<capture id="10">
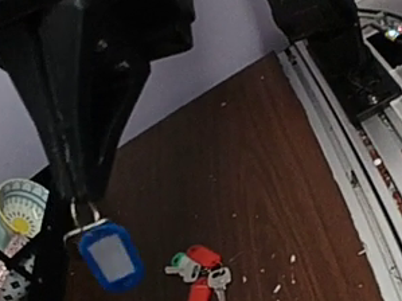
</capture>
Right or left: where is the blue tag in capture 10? Left.
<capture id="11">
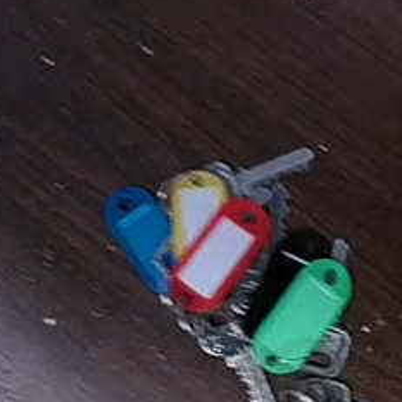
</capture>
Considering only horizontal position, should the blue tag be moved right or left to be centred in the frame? Right.
